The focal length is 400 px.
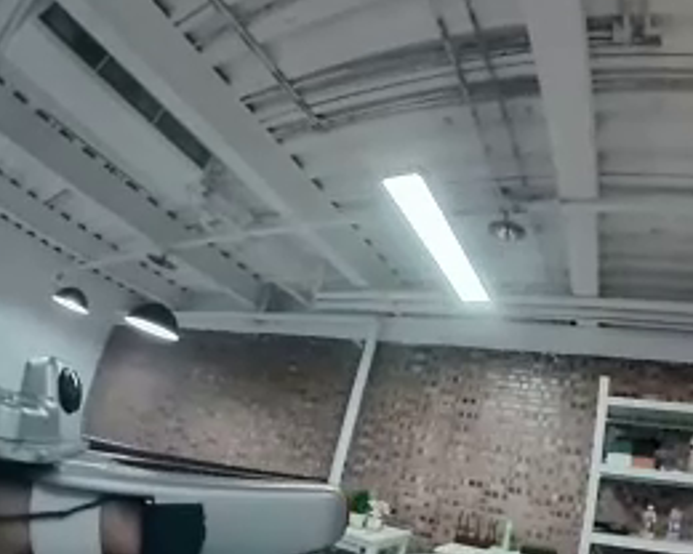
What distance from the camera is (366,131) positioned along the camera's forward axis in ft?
8.045

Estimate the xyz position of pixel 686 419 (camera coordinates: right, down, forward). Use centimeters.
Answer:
(214.3, 86.1, 185.3)

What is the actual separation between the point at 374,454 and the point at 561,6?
134.63 inches

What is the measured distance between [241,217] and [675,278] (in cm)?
364.2

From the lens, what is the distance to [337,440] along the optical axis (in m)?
3.654

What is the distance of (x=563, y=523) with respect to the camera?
2257 mm

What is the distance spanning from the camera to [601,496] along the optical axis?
7.150 ft

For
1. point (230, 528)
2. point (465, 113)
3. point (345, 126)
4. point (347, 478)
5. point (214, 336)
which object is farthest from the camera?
point (214, 336)

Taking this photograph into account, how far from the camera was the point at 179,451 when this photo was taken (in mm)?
4778

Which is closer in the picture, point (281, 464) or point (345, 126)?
point (345, 126)

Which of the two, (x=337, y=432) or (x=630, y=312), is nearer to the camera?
(x=630, y=312)

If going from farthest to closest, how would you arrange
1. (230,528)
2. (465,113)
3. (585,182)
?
(465,113) → (585,182) → (230,528)

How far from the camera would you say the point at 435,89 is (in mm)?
2010

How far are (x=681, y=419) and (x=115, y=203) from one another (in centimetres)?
498.4

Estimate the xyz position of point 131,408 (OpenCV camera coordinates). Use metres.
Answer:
(-3.259, 1.800, 5.769)

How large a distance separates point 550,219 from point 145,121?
8.666ft

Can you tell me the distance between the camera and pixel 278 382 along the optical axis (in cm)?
441.1

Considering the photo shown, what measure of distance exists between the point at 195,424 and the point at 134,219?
247.3cm

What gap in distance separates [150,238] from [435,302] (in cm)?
284.7

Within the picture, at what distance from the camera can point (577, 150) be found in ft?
5.155

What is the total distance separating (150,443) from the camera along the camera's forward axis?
5.161m

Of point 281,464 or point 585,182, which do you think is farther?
point 281,464

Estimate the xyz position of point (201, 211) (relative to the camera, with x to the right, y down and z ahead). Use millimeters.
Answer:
(-1150, -525, 3313)
